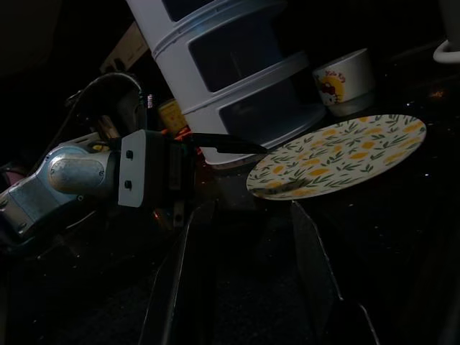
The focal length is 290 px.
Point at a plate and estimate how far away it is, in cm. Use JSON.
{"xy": [342, 154], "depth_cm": 30.2}
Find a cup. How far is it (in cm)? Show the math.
Pixel: (346, 82)
Opposite edges: (338, 58), (357, 111)
Span in pixels = sqrt((357 - 338)^2 + (111 - 58)^2) = 56 px
Physical span: about 8.2 cm
Depth = focal length * physical span / span in pixels = 290 * 8.2 / 56 = 42.5 cm
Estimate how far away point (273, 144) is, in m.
0.420
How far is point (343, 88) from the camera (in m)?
0.413
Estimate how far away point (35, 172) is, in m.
0.246
